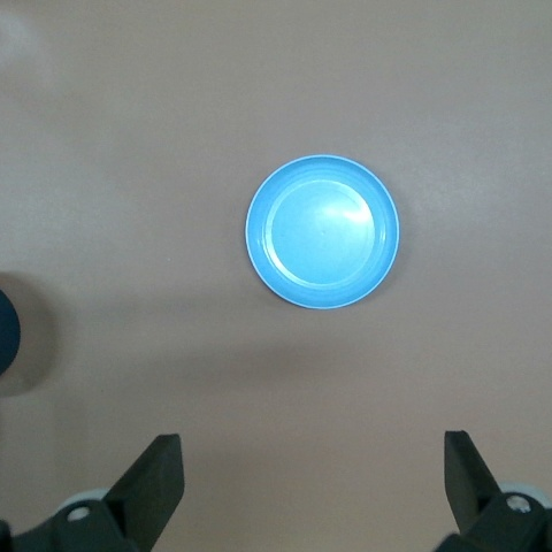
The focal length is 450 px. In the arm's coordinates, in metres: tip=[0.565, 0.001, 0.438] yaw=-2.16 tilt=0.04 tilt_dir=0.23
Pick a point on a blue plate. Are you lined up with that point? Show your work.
Blue plate: pixel (322, 231)
Where the gripper would land: (342, 295)
Error right in the image ≈ -0.025 m
Error up in the image ≈ 0.084 m
Image right, in the arm's axes = (cos(yaw), sin(yaw)) = (cos(-2.16), sin(-2.16)) = (-0.556, -0.831)
Image up, in the arm's axes = (-sin(yaw), cos(yaw)) = (0.831, -0.556)
Move = error right × image right + error up × image up = -0.025 × (-0.556, -0.831) + 0.084 × (0.831, -0.556) = (0.084, -0.026) m
Target = tip + move = (0.565, 0.001) + (0.084, -0.026) = (0.649, -0.025) m
Distance to move = √(0.084² + (-0.026)²) = 0.088 m
Lined up (within 0.02 m)? 0.088 ≥ 0.02, so no
